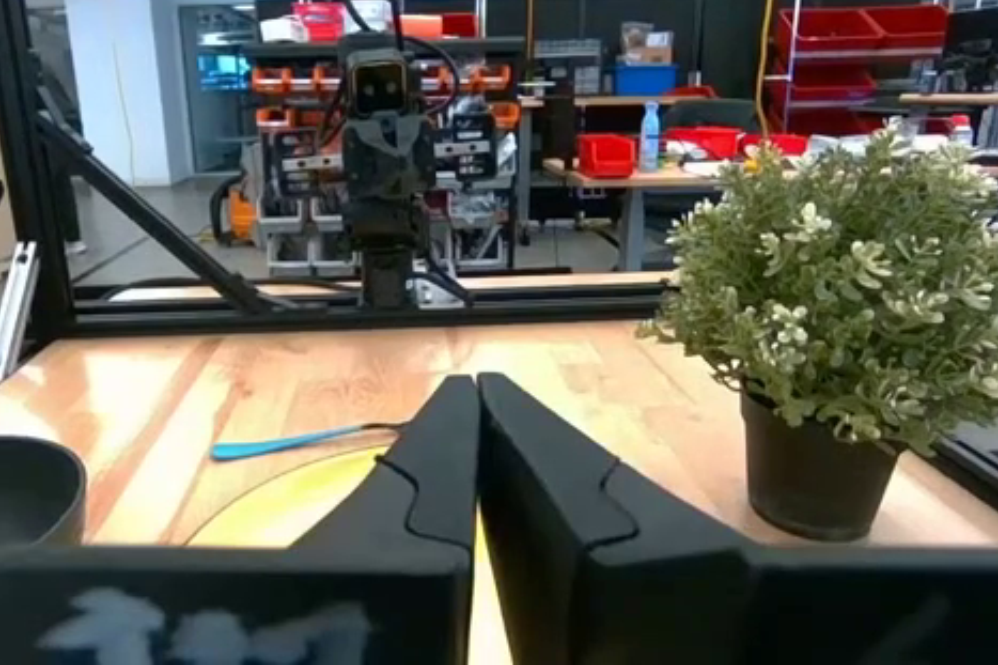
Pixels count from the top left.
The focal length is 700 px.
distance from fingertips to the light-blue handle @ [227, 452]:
41.6 centimetres
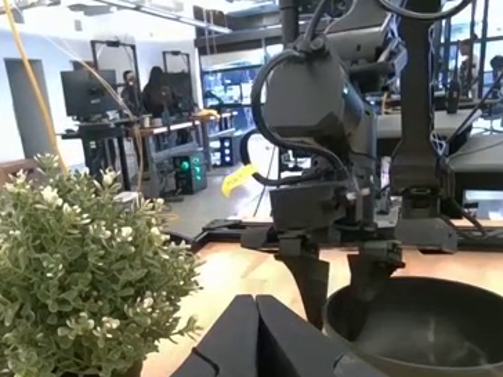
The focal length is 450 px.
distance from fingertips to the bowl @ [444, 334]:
31.5 centimetres
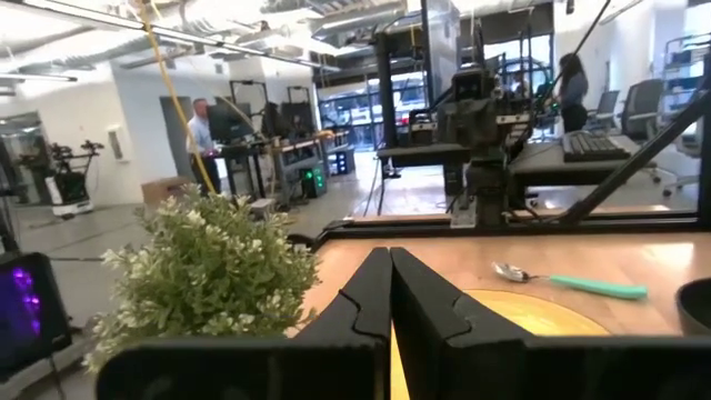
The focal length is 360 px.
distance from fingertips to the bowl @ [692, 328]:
31.9 centimetres
